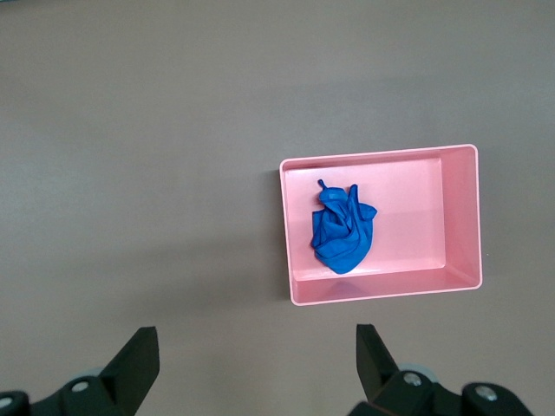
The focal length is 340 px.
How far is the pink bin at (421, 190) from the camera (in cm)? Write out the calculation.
True size ≈ 33.3 cm
Opposite edges: (286, 232), (478, 216)
Size in pixels = √((478 − 286)² + (232 − 216)²) = 193 px
Distance = focal length × true size ÷ size in pixels = 340 × 33.3 ÷ 193 = 58.7 cm
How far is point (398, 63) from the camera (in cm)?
61.8
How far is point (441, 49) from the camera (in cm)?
61.7
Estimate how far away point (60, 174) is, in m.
0.625
